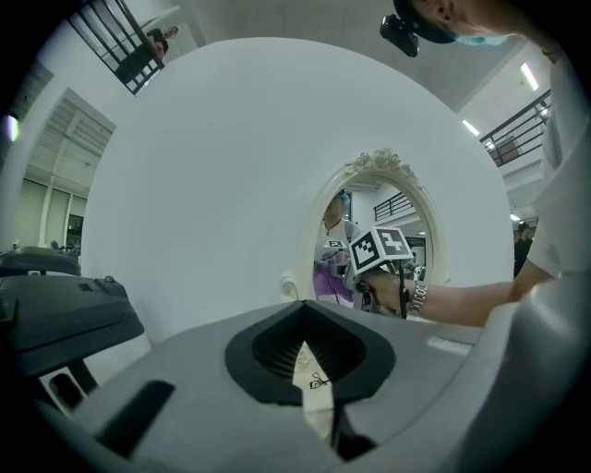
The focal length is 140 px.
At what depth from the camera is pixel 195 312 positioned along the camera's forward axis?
346mm

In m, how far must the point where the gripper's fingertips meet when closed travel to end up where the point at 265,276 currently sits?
0.284

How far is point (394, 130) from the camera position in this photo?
17.18 inches

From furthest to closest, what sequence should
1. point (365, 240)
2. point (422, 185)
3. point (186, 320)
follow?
point (422, 185), point (186, 320), point (365, 240)

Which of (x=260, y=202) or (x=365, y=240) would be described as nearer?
(x=365, y=240)

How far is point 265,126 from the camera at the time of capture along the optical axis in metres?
0.420

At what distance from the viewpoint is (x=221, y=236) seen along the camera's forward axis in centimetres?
37.5

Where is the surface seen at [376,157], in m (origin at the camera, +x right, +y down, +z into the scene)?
(0.249, -0.251, 0.386)

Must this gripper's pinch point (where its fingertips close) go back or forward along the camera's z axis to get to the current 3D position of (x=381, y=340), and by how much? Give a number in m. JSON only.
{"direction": "back", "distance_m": 0.058}

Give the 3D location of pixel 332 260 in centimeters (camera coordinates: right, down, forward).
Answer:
(8.7, 6.6, 35.6)

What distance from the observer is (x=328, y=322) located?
76 mm

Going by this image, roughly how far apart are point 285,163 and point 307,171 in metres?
0.074

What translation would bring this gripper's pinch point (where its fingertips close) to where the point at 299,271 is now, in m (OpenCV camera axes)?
(-0.007, 0.045, 0.258)

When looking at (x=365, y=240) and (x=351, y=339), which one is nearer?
(x=351, y=339)

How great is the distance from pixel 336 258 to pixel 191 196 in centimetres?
49.4

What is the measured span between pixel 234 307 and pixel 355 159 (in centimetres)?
58.5

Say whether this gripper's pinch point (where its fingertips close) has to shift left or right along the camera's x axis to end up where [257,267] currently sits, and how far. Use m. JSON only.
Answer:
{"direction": "left", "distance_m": 0.124}

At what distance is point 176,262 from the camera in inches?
14.24

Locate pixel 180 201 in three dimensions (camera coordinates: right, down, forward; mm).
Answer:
(-403, -112, 384)

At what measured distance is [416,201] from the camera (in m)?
0.422

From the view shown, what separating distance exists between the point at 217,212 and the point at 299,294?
33.7 cm

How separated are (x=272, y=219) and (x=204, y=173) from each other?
29.5cm

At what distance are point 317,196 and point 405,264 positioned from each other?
278mm

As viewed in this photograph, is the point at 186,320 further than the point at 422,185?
No

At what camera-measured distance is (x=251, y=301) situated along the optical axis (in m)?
0.359

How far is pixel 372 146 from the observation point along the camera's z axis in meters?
0.415

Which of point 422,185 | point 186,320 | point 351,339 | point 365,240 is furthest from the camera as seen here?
point 422,185
